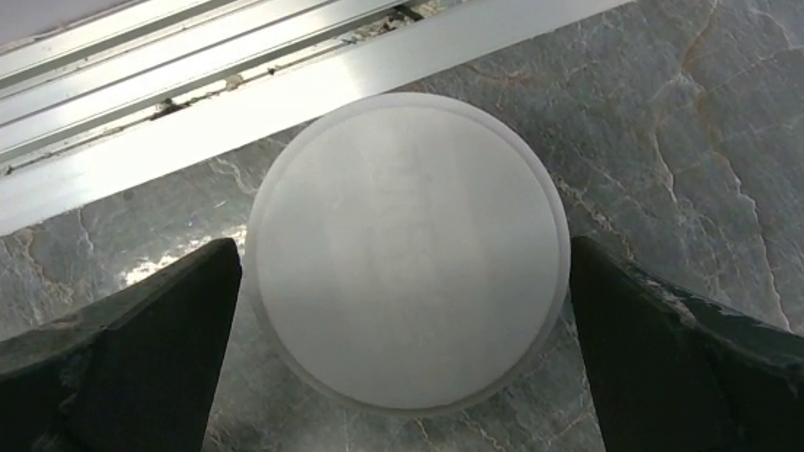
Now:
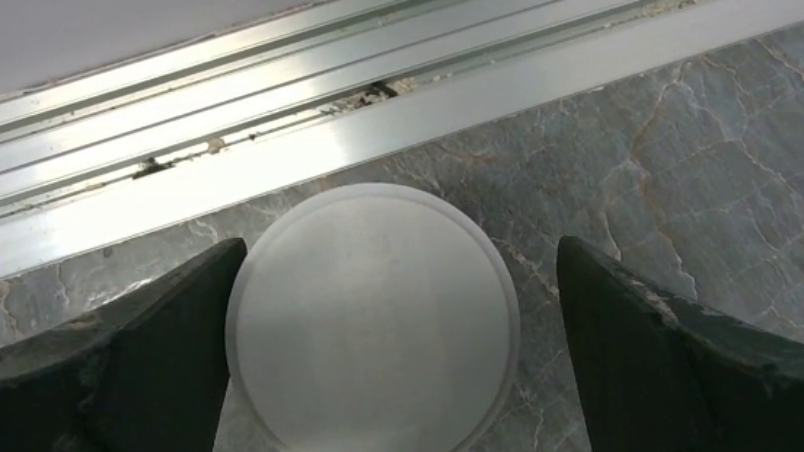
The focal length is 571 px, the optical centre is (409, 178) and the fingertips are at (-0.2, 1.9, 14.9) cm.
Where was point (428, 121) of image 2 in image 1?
[457, 45]
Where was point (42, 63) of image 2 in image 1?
[52, 7]
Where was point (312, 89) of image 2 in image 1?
[332, 16]
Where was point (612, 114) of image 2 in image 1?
[661, 25]
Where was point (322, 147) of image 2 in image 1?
[345, 78]
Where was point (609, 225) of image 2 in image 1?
[660, 146]
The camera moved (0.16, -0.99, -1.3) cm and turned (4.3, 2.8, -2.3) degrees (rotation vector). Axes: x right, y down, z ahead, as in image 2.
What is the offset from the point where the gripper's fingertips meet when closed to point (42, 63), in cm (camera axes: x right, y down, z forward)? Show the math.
Match in image 1: (52, 7)
Lens distortion: small
With the camera's turn undone = (52, 7) rotated by (-4.3, -2.8, 2.3) degrees = (26, 33)
Disparity in y = 33 - 63 = -30 px
Pixels from centre = 33 - 178 = -145 px
Depth = (focal length × move down - pixels from centre × move ahead) / disparity = (571 × (-0.99) - (-145) × (-1.3)) / (-30) = (-565.29 - 188.5) / (-30) = -753.79 / (-30) = 25.1 cm
Right of the camera ≈ -16.4 cm
Down from the camera ≈ -5.1 cm
From the fingertips = (right, down, depth) - fingertips = (-16.4, -5.1, 25.1) - (-0.2, 1.9, 14.9) = (-16.2, -7.0, 10.2) cm
Would closing now pinch that exact spot? no
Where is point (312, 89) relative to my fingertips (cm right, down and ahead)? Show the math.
Match in image 1: (332, 16)
Lens distortion: small
With the camera's turn undone = (332, 16) rotated by (-4.3, -2.8, 2.3) degrees = (311, 57)
Disparity in y = 57 - 89 = -32 px
Pixels from centre = 57 - 178 = -121 px
Depth = (focal length × move down - pixels from centre × move ahead) / disparity = (571 × (-0.99) - (-121) × (-1.3)) / (-32) = (-565.29 - 157.3) / (-32) = -722.59 / (-32) = 22.6 cm
Right of the camera = (x - centre x) × depth / focal length = (312 - 409) × 22.6 / 571 = -3.8 cm
Down from the camera = (y - centre y) × depth / focal length = (89 - 178) × 22.6 / 571 = -3.5 cm
From the fingertips = (right, down, depth) - fingertips = (-3.8, -3.5, 22.6) - (-0.2, 1.9, 14.9) = (-3.6, -5.4, 7.7) cm
Would closing now pinch that exact spot? no
